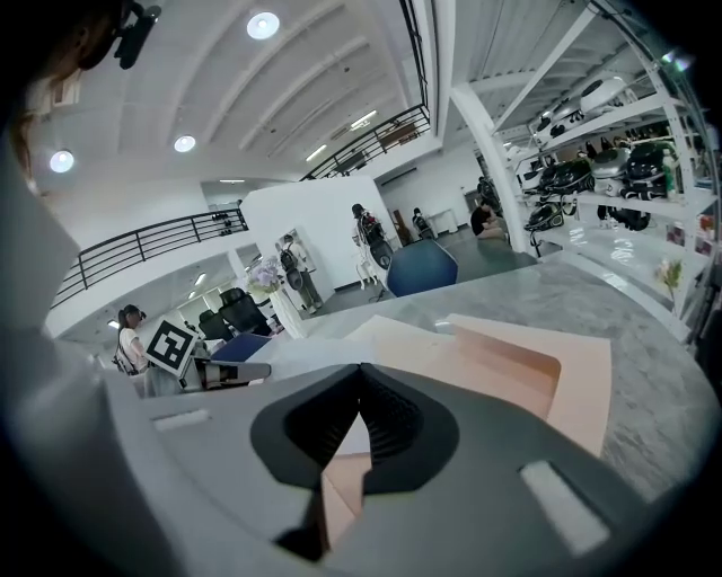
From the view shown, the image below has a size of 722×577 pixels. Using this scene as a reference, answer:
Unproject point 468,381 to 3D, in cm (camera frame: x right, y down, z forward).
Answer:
(15.3, 14.4, 20.1)

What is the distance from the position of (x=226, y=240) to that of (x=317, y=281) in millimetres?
3075

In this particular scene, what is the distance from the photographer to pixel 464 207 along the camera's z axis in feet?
14.657

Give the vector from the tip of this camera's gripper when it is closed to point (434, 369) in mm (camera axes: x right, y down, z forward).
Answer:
(129, 94, 149)

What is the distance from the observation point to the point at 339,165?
4.494 m

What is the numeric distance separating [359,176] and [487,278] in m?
3.410

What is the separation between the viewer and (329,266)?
409.5 centimetres

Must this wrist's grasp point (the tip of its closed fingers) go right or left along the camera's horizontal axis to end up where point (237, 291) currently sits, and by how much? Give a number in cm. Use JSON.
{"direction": "left", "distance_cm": 152.5}

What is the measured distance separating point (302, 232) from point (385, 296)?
8.707 ft

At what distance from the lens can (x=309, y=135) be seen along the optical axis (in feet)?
18.744

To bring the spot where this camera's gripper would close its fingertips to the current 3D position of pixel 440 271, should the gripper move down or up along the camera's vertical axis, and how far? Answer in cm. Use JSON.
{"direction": "up", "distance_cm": 11.7}

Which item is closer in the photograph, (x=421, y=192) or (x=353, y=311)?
(x=353, y=311)

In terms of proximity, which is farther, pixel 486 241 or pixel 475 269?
pixel 486 241

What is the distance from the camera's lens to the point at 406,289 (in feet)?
3.523

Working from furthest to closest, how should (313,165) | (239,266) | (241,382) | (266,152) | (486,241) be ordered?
(313,165)
(266,152)
(239,266)
(486,241)
(241,382)

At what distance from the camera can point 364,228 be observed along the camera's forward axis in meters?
2.218

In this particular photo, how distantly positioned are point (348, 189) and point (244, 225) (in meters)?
3.685

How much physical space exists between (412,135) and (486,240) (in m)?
3.432

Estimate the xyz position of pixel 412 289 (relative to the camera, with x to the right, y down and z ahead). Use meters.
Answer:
(0.320, 0.048, 1.063)

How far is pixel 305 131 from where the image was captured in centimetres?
532.0

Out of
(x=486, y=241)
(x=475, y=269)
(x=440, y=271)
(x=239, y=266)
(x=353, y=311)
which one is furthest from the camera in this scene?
(x=239, y=266)

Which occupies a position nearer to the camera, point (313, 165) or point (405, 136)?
point (405, 136)

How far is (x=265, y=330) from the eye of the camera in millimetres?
1792

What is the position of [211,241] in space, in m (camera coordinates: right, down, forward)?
(-4.157, -1.100, 3.742)

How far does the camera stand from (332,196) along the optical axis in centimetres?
342.4

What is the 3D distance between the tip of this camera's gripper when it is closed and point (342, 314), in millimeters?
605

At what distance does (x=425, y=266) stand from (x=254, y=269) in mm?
912
